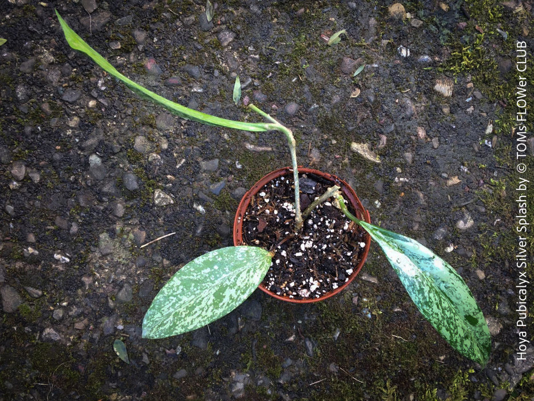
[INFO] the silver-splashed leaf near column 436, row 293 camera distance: 31.5 centimetres.
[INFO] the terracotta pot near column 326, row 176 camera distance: 38.9 centimetres.
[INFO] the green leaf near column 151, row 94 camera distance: 27.0 centimetres.
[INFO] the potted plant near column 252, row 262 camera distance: 35.4 centimetres.
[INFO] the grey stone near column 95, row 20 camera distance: 44.2 centimetres.
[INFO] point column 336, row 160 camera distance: 45.2 centimetres.
